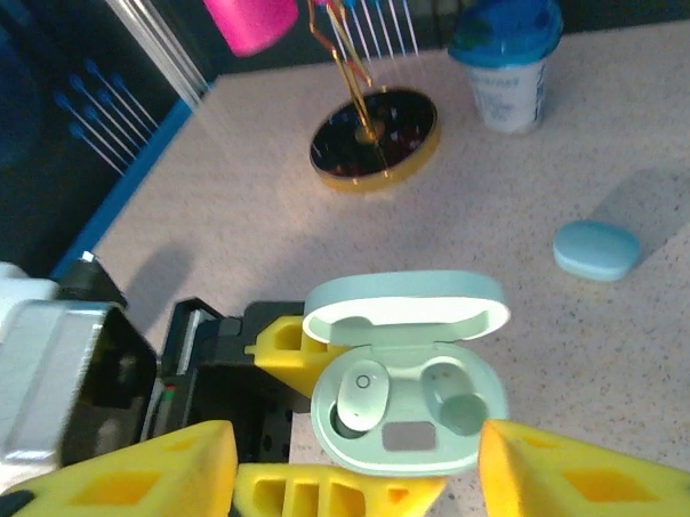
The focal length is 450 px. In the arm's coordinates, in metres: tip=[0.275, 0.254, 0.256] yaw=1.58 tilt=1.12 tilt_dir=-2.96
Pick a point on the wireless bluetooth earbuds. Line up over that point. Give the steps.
Wireless bluetooth earbuds: at (362, 397)
Where the gripper would land: (414, 488)
Offset right in the picture ≈ -0.011 m
Offset up in the picture ≈ 0.024 m
Picture right, in the arm's axes = (cos(yaw), sin(yaw)) = (cos(1.58), sin(1.58)) = (-0.009, 1.000)
Picture up, in the arm's axes = (-sin(yaw), cos(yaw)) = (-1.000, -0.009)
Move = offset right × picture right + offset up × picture up = -0.011 × (-0.009, 1.000) + 0.024 × (-1.000, -0.009) = (-0.024, -0.011) m
Goal = tip + move = (0.275, 0.254) + (-0.024, -0.011) = (0.251, 0.243) m
Length of the move = √((-0.024)² + (-0.011)²) = 0.026 m
Lined up before moving (within 0.02 m)? 0.026 ≥ 0.02, so no
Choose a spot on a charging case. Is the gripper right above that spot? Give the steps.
Charging case: at (411, 428)
Where the gripper would land: (414, 488)
Offset right in the picture ≈ 0.002 m
Offset up in the picture ≈ 0.015 m
Picture right, in the arm's axes = (cos(yaw), sin(yaw)) = (cos(1.58), sin(1.58)) = (-0.009, 1.000)
Picture up, in the arm's axes = (-sin(yaw), cos(yaw)) = (-1.000, -0.009)
Move = offset right × picture right + offset up × picture up = 0.002 × (-0.009, 1.000) + 0.015 × (-1.000, -0.009) = (-0.015, 0.002) m
Goal = tip + move = (0.275, 0.254) + (-0.015, 0.002) = (0.260, 0.256) m
Length of the move = √((-0.015)² + 0.002²) = 0.015 m
Lined up (within 0.02 m)? 0.015 < 0.02, so yes
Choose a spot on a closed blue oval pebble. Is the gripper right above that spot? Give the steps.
Closed blue oval pebble: at (596, 249)
Where the gripper would land: (414, 488)
Offset right in the picture ≈ 0.115 m
Offset up in the picture ≈ 0.187 m
Picture right, in the arm's axes = (cos(yaw), sin(yaw)) = (cos(1.58), sin(1.58)) = (-0.009, 1.000)
Picture up, in the arm's axes = (-sin(yaw), cos(yaw)) = (-1.000, -0.009)
Move = offset right × picture right + offset up × picture up = 0.115 × (-0.009, 1.000) + 0.187 × (-1.000, -0.009) = (-0.188, 0.113) m
Goal = tip + move = (0.275, 0.254) + (-0.188, 0.113) = (0.087, 0.367) m
Length of the move = √((-0.188)² + 0.113²) = 0.219 m
Lined up (within 0.02 m)? 0.219 ≥ 0.02, so no
